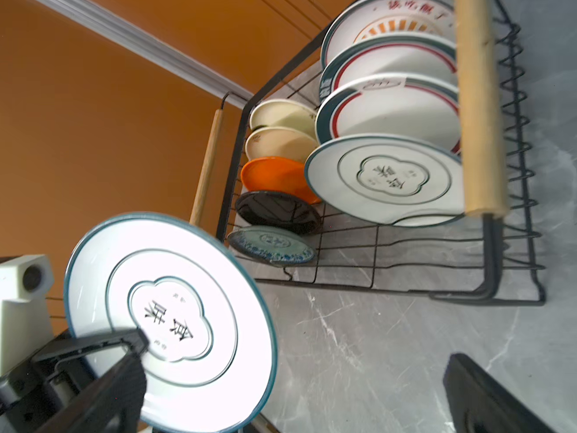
Query: Give me the range from the camera to the white plate located at <168, 324>.
Result: 24.3 cm
Query: Range to the surface at <156, 222>?
Result: 20.7 cm
Query: closest to cam between the surface at <124, 383> and the dish rack located at <389, 287>?
Result: the surface at <124, 383>
Query: Work out how far the surface at <539, 86> is from the camera's viewpoint.
Result: 29.6 cm
